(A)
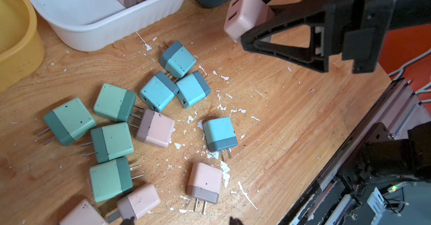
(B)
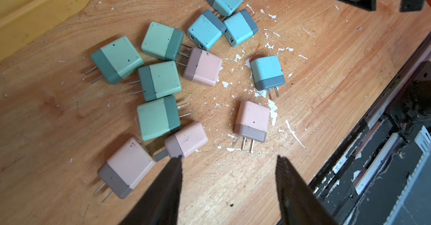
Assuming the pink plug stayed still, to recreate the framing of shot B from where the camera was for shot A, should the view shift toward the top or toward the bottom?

toward the bottom

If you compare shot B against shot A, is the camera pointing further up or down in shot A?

up

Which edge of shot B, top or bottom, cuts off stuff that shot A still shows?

top

